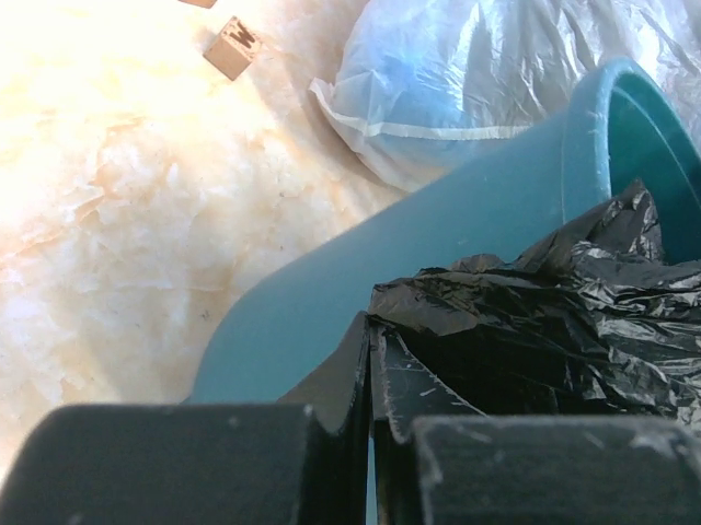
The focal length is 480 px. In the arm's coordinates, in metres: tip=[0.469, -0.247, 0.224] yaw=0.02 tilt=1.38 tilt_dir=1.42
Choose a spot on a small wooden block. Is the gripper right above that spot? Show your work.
Small wooden block: at (230, 54)
Where the gripper would land: (372, 323)
Gap right in the image ≈ -0.002 m
Gap up in the image ≈ 0.260 m
Image right, in the arm's axes = (cos(yaw), sin(yaw)) = (cos(0.02), sin(0.02)) = (1.000, 0.020)
Image up, in the arm's axes = (-sin(yaw), cos(yaw)) = (-0.020, 1.000)
Move = gap right × image right + gap up × image up = -0.002 × (1.000, 0.020) + 0.260 × (-0.020, 1.000) = (-0.007, 0.260) m
Target = tip + move = (0.469, -0.247) + (-0.007, 0.260) = (0.462, 0.013) m
Distance to move = √((-0.007)² + 0.260²) = 0.260 m
Lined up (within 0.02 m)? 0.260 ≥ 0.02, so no
